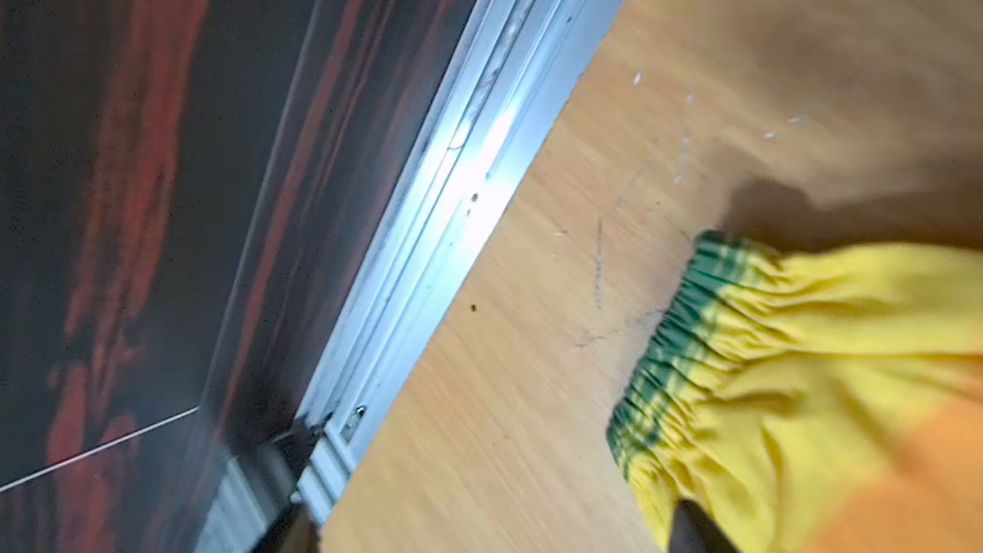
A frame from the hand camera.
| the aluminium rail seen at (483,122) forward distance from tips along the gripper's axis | 6.0 in |
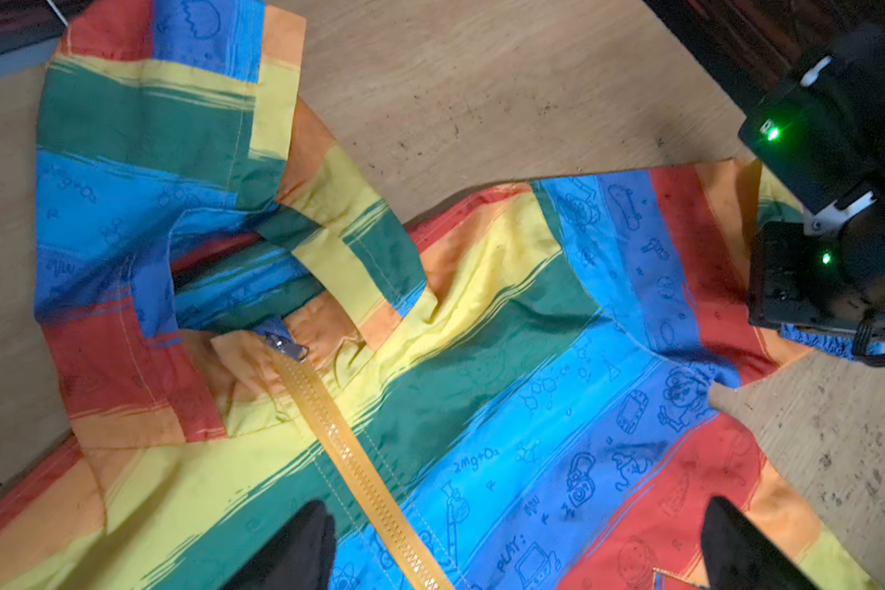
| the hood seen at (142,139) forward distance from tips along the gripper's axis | 9.0 in |
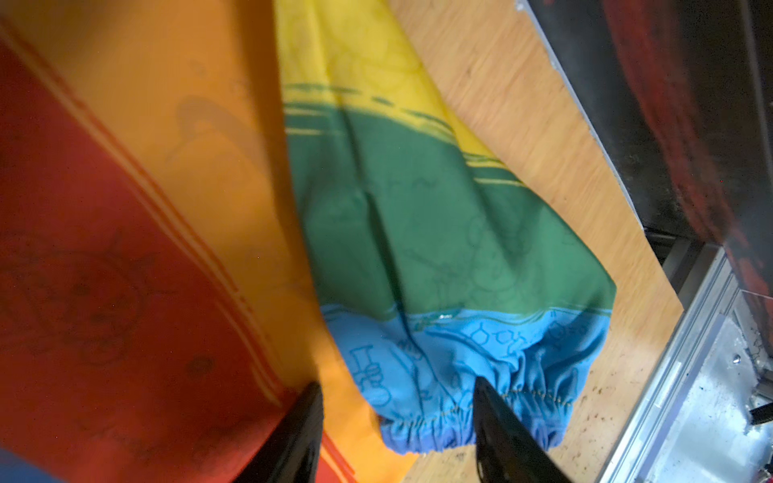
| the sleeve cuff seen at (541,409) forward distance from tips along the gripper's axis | 0.4 in |
